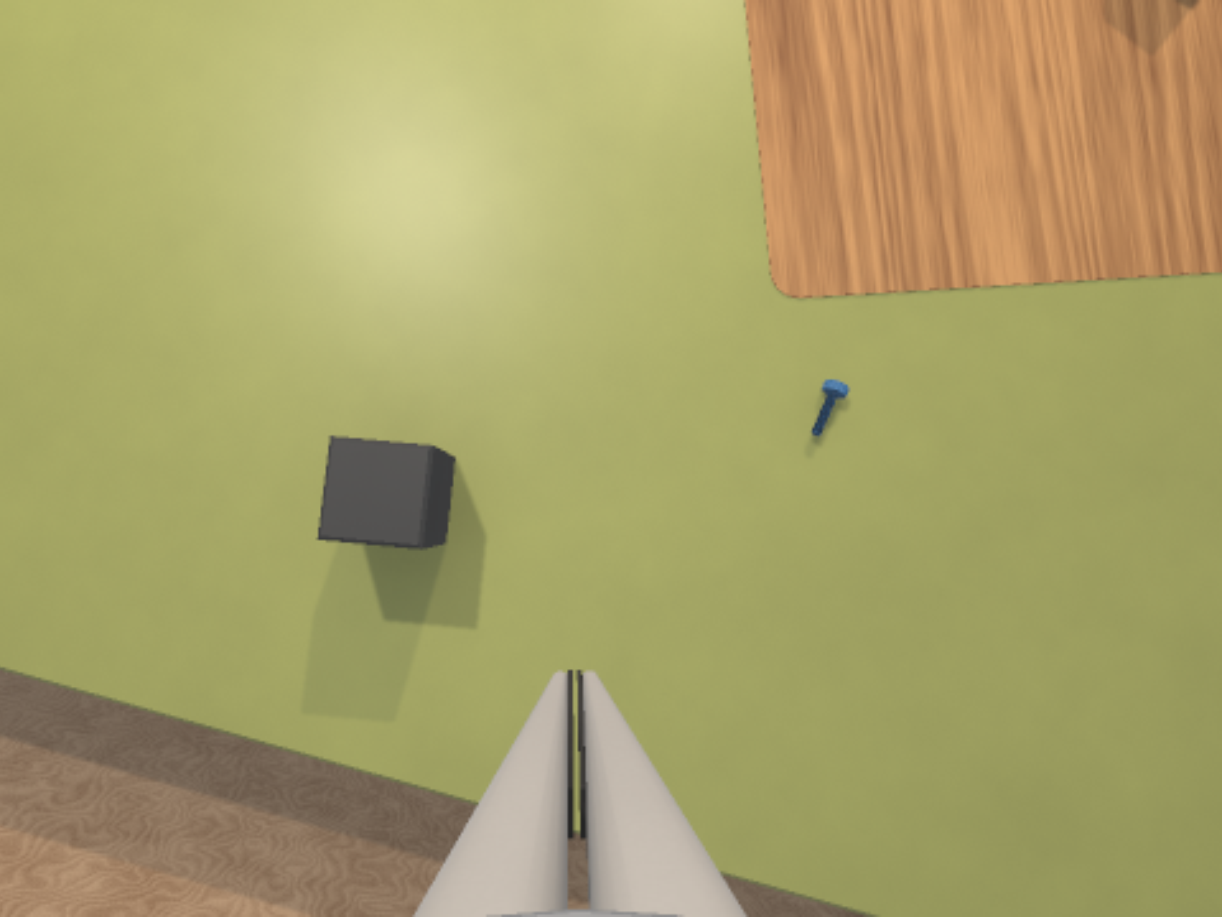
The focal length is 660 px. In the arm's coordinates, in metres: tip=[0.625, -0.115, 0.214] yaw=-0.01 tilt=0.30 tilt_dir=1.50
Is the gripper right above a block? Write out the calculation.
Block: at (385, 492)
Going straight down, the gripper lands at: (567, 605)
Offset right in the picture ≈ -0.058 m
Offset up in the picture ≈ 0.042 m
Picture right, in the arm's axes = (cos(yaw), sin(yaw)) = (cos(-0.01), sin(-0.01)) = (1.000, -0.010)
Picture up, in the arm's axes = (-sin(yaw), cos(yaw)) = (0.010, 1.000)
Move = offset right × picture right + offset up × picture up = -0.058 × (1.000, -0.010) + 0.042 × (0.010, 1.000) = (-0.058, 0.043) m
New position = tip + move = (0.625, -0.115) + (-0.058, 0.043) = (0.567, -0.072) m
Length of the move = √((-0.058)² + 0.043²) = 0.072 m
Lined up (within 0.02 m)? 0.072 ≥ 0.02, so no
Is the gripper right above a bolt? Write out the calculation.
Bolt: at (828, 403)
Going straight down, the gripper lands at: (567, 605)
Offset right in the picture ≈ 0.103 m
Offset up in the picture ≈ 0.076 m
Picture right, in the arm's axes = (cos(yaw), sin(yaw)) = (cos(-0.01), sin(-0.01)) = (1.000, -0.010)
Picture up, in the arm's axes = (-sin(yaw), cos(yaw)) = (0.010, 1.000)
Move = offset right × picture right + offset up × picture up = 0.103 × (1.000, -0.010) + 0.076 × (0.010, 1.000) = (0.104, 0.075) m
New position = tip + move = (0.625, -0.115) + (0.104, 0.075) = (0.729, -0.040) m
Length of the move = √(0.104² + 0.075²) = 0.128 m
Lined up (within 0.02 m)? 0.128 ≥ 0.02, so no
